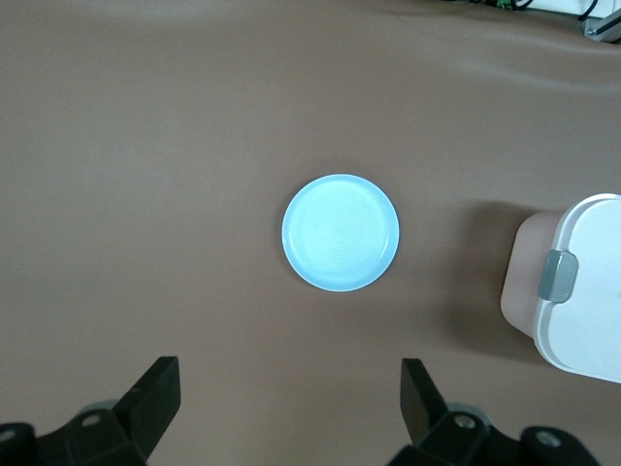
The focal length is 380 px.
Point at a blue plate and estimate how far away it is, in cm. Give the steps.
Pixel: (340, 223)
Edge pixels: (282, 232), (398, 232)
Span in pixels = 398 − 282 = 116 px
Real span ≈ 18.4 cm
Depth = focal length × real span ÷ span in pixels = 380 × 18.4 ÷ 116 = 60.3 cm
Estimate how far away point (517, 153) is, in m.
0.62
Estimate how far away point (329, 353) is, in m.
0.62
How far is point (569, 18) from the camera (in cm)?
61.9
